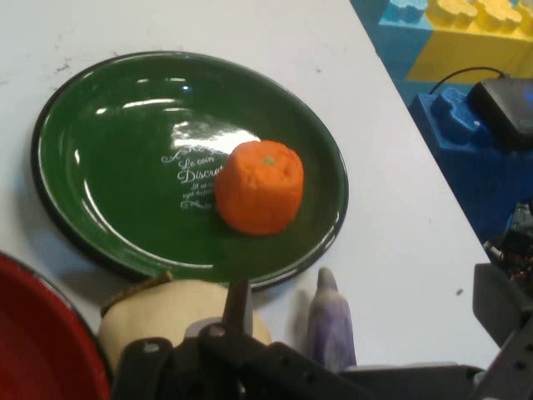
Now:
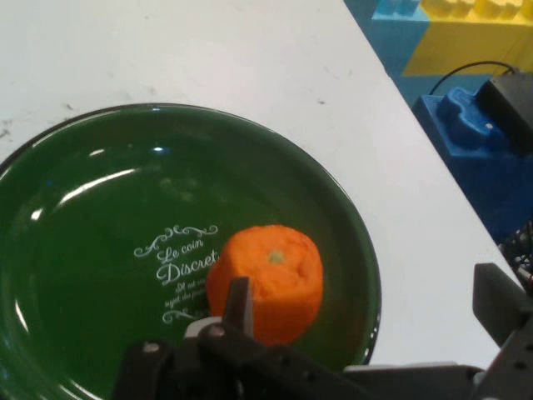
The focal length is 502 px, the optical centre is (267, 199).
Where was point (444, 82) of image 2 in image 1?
[441, 84]
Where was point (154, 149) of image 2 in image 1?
[181, 87]
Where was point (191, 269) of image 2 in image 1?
[204, 176]
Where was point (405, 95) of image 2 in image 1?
[407, 99]
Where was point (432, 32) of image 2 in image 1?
[435, 40]
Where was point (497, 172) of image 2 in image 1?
[483, 167]
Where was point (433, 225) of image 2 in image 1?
[401, 170]
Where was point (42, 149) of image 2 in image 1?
[97, 74]
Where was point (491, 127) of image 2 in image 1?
[479, 124]
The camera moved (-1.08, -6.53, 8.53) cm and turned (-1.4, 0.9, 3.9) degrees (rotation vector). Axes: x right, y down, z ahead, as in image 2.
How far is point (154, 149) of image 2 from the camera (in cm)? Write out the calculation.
In image 1: (181, 87)
Lens distortion: small
With the camera's turn undone = (181, 87) rotated by (1.4, -0.9, -3.9) degrees = (164, 80)
Parallax in y = 80 - 149 = -69 px
Pixels from centre = 80 - 199 = -119 px
Depth = (focal length * move down - pixels from centre * move ahead) / parallax = (502 * (-6.53) - (-119) * 8.53) / (-69) = (-3278.06 - (-1015.07)) / (-69) = -2262.99 / (-69) = 32.8 cm
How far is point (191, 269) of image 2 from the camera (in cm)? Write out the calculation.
In image 1: (204, 176)
Lens distortion: small
With the camera's turn undone = (204, 176) rotated by (1.4, -0.9, -3.9) degrees = (194, 168)
Parallax in y = 168 - 269 = -101 px
Pixels from centre = 168 - 199 = -31 px
Depth = (focal length * move down - pixels from centre * move ahead) / parallax = (502 * (-6.53) - (-31) * 8.53) / (-101) = (-3278.06 - (-264.43)) / (-101) = -3013.63 / (-101) = 29.8 cm
